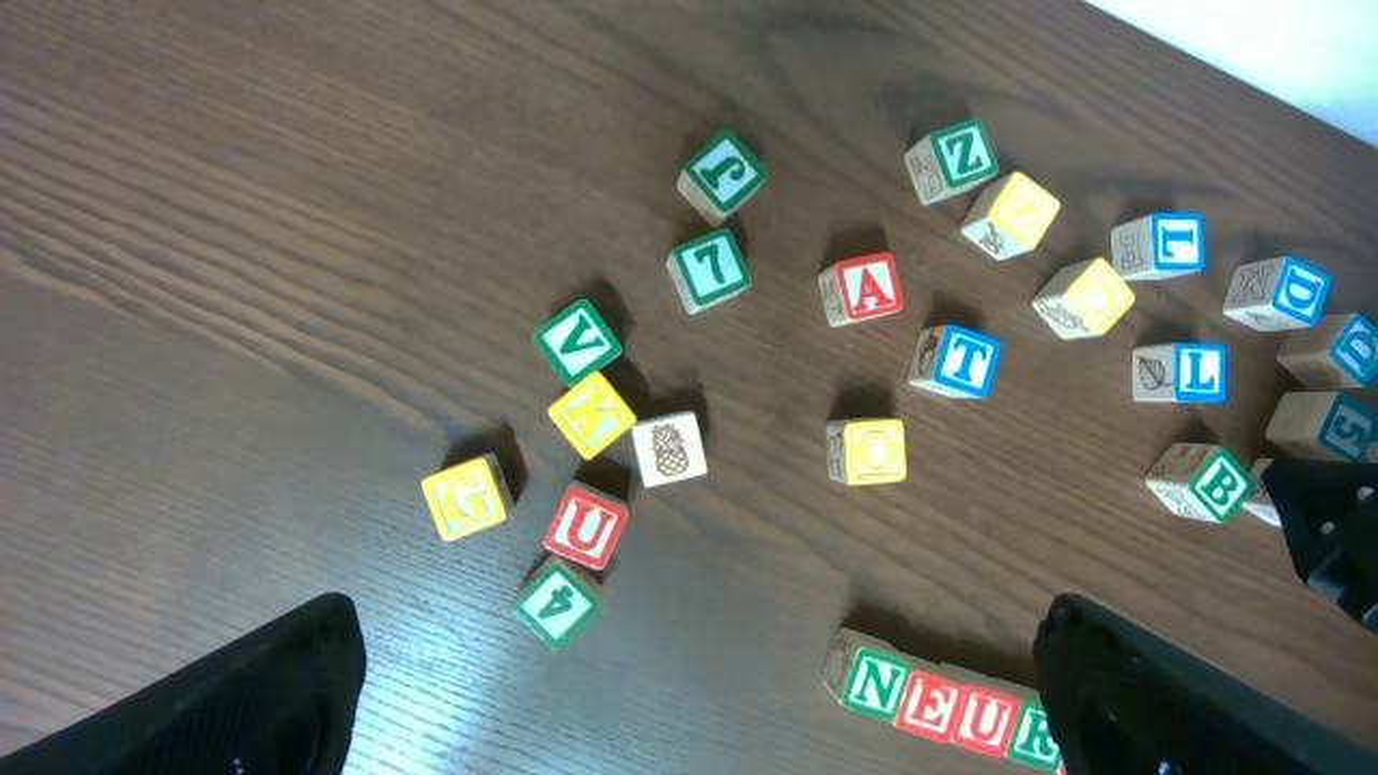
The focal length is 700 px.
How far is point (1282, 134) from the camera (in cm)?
40.5
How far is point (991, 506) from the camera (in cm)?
37.7
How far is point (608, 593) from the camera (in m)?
0.349
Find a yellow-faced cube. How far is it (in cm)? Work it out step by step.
Position in the image: (864, 440)
Endpoints: (827, 453), (905, 453)
Size in pixels = 905 - 827 = 78 px
Physical size ≈ 3.7 cm
Distance from the camera = focal length * physical size / size in pixels = 700 * 3.7 / 78 = 33.2 cm
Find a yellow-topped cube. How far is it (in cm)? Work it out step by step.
Position in the image: (1017, 207)
Endpoints: (983, 196), (1039, 239)
Size in pixels = sqrt((1039 - 983)^2 + (239 - 196)^2) = 71 px
Physical size ≈ 3.6 cm
Distance from the camera = focal length * physical size / size in pixels = 700 * 3.6 / 71 = 35.5 cm
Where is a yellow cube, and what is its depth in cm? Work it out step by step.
Position in the image: (591, 412)
Endpoints: (570, 389), (612, 441)
Size in pixels = sqrt((612 - 570)^2 + (441 - 389)^2) = 67 px
Physical size ≈ 3.0 cm
Distance from the camera = focal length * physical size / size in pixels = 700 * 3.0 / 67 = 31.3 cm
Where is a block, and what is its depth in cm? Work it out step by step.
Position in the image: (1084, 300)
Endpoints: (1057, 273), (1110, 326)
Size in pixels = sqrt((1110 - 1057)^2 + (326 - 273)^2) = 75 px
Physical size ≈ 3.8 cm
Distance from the camera = focal length * physical size / size in pixels = 700 * 3.8 / 75 = 35.5 cm
